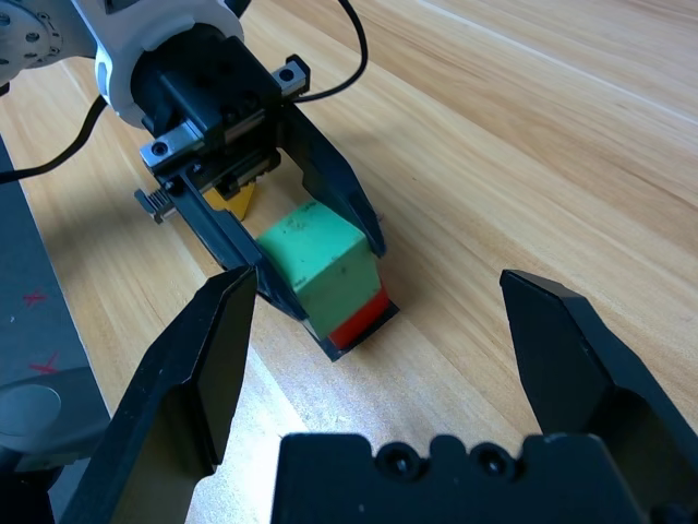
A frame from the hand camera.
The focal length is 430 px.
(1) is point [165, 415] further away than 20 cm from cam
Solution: no
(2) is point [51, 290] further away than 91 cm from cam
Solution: yes
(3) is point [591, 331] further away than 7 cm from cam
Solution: yes
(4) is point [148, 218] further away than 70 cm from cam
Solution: no
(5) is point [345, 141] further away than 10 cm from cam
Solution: yes
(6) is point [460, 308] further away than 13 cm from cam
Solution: yes
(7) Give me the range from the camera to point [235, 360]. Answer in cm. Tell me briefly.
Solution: The camera sees point [235, 360] at a depth of 10.6 cm.
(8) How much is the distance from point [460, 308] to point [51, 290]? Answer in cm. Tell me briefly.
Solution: As the crow flies, point [460, 308] to point [51, 290] is 143.9 cm.
